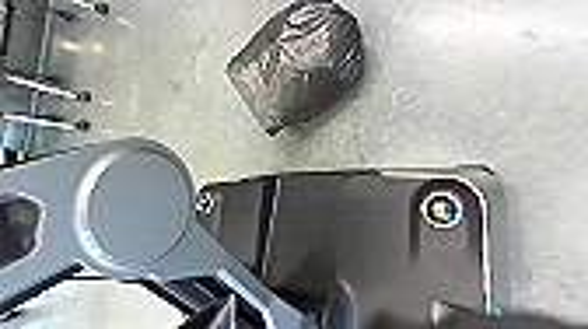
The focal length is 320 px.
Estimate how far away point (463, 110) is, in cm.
71.3
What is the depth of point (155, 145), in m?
0.319
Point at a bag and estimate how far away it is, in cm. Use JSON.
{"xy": [302, 64], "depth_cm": 73.5}
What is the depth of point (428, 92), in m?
0.756
